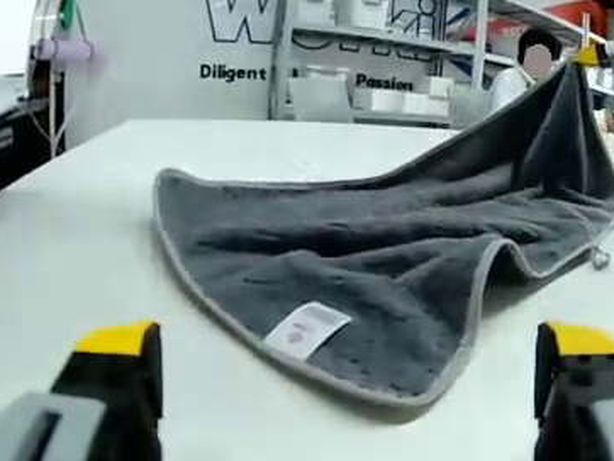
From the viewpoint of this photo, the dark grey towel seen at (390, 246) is 30.1 cm away.
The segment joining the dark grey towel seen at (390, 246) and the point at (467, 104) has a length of 181.6 cm.
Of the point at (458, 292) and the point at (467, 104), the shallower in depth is the point at (458, 292).
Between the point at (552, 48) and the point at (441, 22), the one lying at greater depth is the point at (441, 22).
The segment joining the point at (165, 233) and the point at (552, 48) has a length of 202.6 cm.
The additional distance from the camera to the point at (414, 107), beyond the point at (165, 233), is 205.4 cm.
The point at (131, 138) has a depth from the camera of 84.6 cm.
